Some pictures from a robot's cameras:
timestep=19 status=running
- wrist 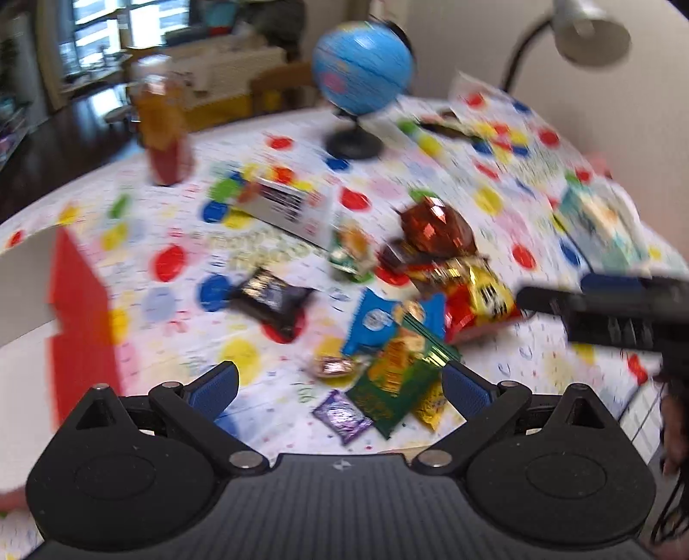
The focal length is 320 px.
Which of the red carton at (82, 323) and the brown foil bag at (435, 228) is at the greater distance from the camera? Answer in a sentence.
The brown foil bag is farther.
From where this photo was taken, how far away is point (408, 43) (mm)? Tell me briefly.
Close to 359 millimeters.
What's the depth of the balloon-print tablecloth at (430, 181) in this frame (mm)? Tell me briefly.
Somewhere near 447 millimeters.
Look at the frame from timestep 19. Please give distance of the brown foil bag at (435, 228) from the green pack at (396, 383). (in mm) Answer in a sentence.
I get 168 millimeters.
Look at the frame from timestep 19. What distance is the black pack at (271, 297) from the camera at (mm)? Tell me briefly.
Roughly 278 millimeters.
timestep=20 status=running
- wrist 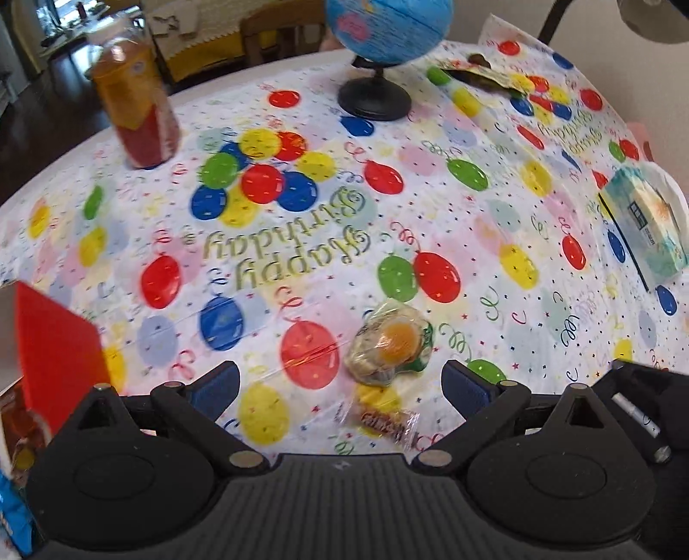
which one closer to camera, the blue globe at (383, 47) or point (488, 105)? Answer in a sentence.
Pretty sure it's the blue globe at (383, 47).
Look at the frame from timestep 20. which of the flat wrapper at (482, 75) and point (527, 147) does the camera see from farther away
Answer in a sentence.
The flat wrapper at (482, 75) sits farther back.
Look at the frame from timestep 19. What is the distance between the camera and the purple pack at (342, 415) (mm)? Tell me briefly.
Roughly 243 millimeters.
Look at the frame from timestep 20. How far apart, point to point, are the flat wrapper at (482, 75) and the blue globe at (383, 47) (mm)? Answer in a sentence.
My estimate is 239 millimeters.
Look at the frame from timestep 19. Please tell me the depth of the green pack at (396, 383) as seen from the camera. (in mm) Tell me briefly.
Depth: 228 millimeters.
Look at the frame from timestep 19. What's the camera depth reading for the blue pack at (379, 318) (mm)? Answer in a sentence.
Its depth is about 264 millimeters.
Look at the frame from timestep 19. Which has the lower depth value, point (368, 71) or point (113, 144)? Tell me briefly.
Point (368, 71).
